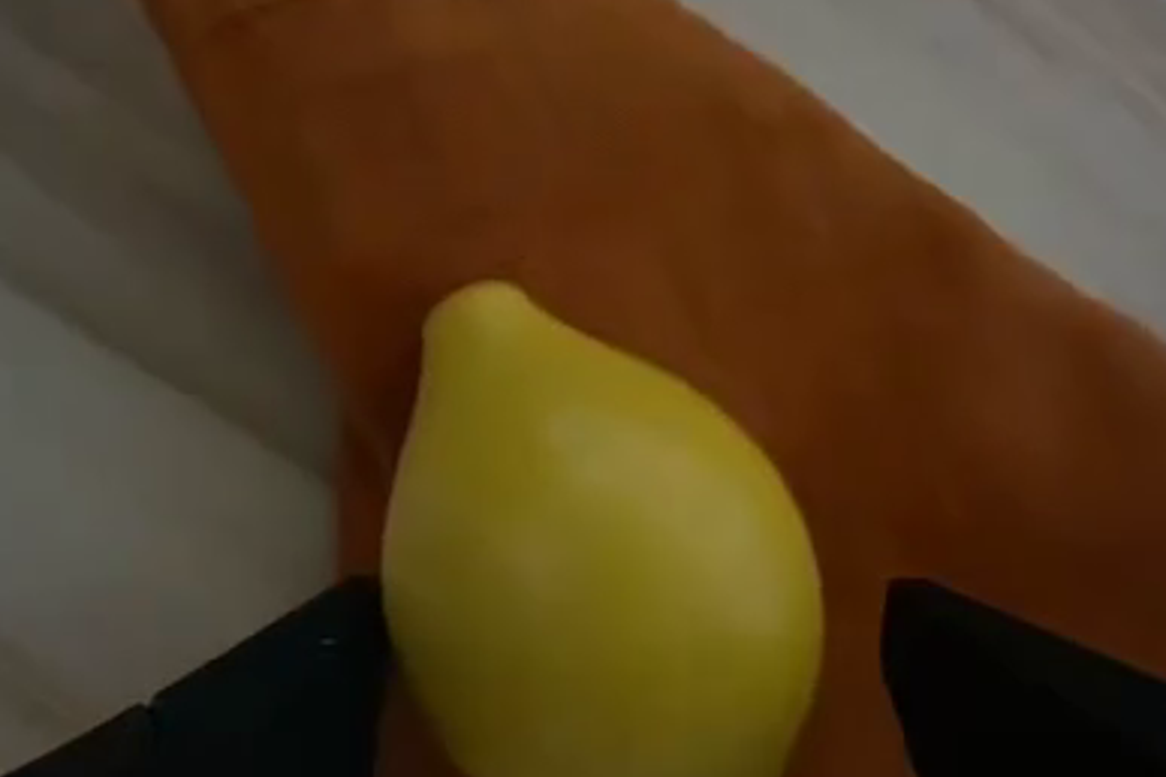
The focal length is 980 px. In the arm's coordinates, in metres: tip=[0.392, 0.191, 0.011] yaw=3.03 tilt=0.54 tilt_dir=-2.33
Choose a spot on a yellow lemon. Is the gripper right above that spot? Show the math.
Yellow lemon: pixel (604, 576)
Where the gripper would land: (638, 634)
Offset right in the picture ≈ -0.013 m
Offset up in the picture ≈ 0.008 m
Picture right, in the arm's axes = (cos(yaw), sin(yaw)) = (cos(3.03), sin(3.03)) = (-0.994, 0.111)
Picture up, in the arm's axes = (-sin(yaw), cos(yaw)) = (-0.111, -0.994)
Move = offset right × picture right + offset up × picture up = -0.013 × (-0.994, 0.111) + 0.008 × (-0.111, -0.994) = (0.012, -0.009) m
New position = tip + move = (0.392, 0.191) + (0.012, -0.009) = (0.404, 0.182) m
Distance to move = √(0.012² + (-0.009)²) = 0.015 m
Lined up (within 0.02 m)? 0.015 < 0.02, so yes
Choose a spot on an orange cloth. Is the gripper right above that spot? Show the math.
Orange cloth: pixel (1025, 426)
Where the gripper would land: (638, 634)
Offset right in the picture ≈ 0.042 m
Offset up in the picture ≈ 0.024 m
Picture right, in the arm's axes = (cos(yaw), sin(yaw)) = (cos(3.03), sin(3.03)) = (-0.994, 0.111)
Picture up, in the arm's axes = (-sin(yaw), cos(yaw)) = (-0.111, -0.994)
Move = offset right × picture right + offset up × picture up = 0.042 × (-0.994, 0.111) + 0.024 × (-0.111, -0.994) = (-0.044, -0.019) m
New position = tip + move = (0.392, 0.191) + (-0.044, -0.019) = (0.348, 0.172) m
Distance to move = √((-0.044)² + (-0.019)²) = 0.048 m
Lined up (within 0.02 m)? 0.048 ≥ 0.02, so no
